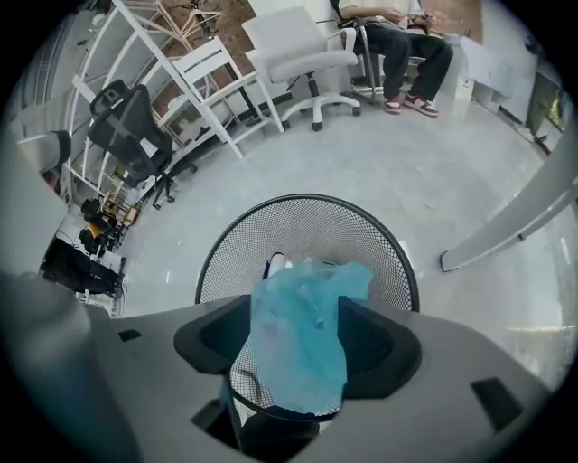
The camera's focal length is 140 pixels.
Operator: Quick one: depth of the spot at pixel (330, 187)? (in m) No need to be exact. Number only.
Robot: 0.49
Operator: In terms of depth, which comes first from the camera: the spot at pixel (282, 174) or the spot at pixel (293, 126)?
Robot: spot at pixel (282, 174)
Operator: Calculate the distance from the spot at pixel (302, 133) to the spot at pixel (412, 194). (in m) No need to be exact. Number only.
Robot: 0.70
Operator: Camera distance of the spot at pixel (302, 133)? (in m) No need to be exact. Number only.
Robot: 0.74
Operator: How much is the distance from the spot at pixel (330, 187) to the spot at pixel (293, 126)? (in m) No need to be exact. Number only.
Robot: 0.70
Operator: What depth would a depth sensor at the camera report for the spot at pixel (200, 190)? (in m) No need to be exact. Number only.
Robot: 0.88
